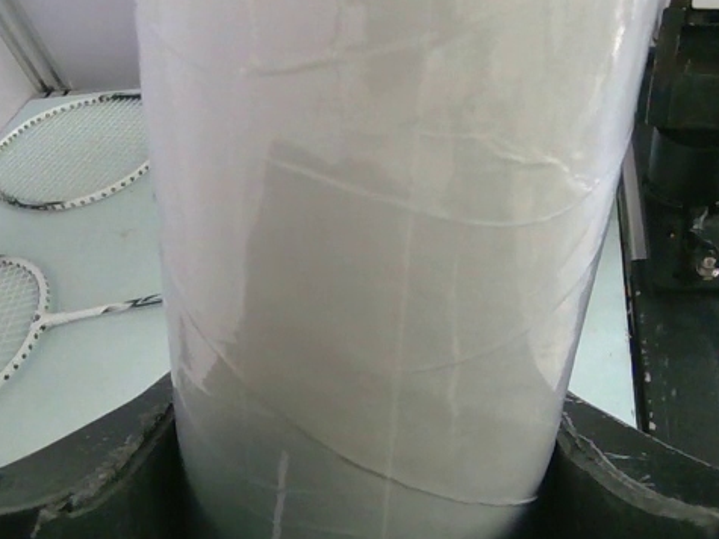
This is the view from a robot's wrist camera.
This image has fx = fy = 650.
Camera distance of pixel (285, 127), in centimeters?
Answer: 6.0 cm.
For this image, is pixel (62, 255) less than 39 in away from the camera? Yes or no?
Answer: Yes.
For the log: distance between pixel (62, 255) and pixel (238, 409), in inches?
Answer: 23.5 in.
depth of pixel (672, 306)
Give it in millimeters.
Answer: 422 mm.
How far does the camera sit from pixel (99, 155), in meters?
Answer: 0.716 m.
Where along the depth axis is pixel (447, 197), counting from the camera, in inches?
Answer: 2.4 in.
